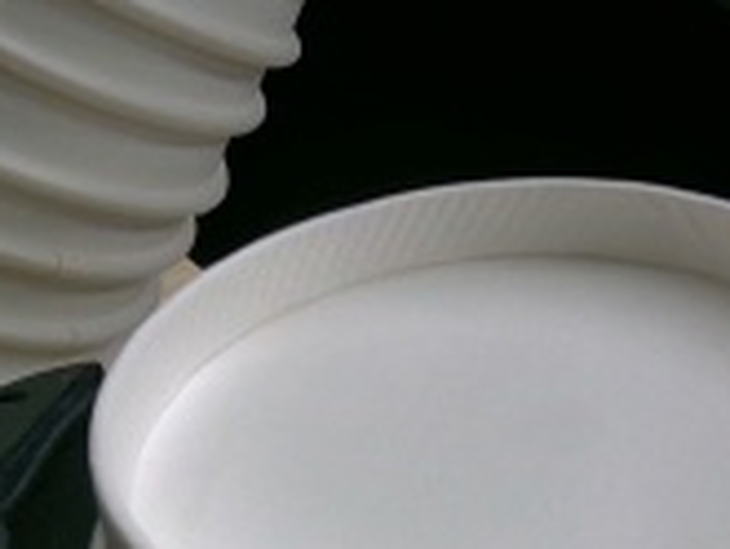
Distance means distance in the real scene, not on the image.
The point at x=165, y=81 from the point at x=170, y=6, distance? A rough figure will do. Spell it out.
one centimetre
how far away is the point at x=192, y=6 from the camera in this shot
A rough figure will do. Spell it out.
fourteen centimetres
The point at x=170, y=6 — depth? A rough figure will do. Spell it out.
fourteen centimetres
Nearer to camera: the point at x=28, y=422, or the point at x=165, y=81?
the point at x=28, y=422
